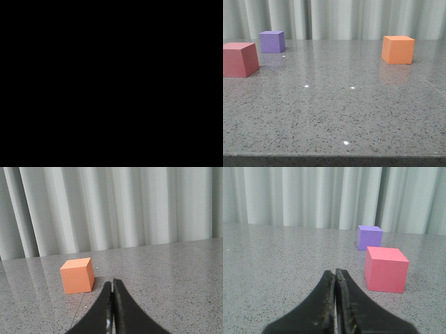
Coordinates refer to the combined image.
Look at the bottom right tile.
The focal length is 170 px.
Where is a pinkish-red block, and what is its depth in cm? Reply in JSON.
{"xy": [385, 269], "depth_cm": 28.5}
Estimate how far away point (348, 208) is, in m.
0.70
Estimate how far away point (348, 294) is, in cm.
8.3
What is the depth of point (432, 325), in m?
0.23
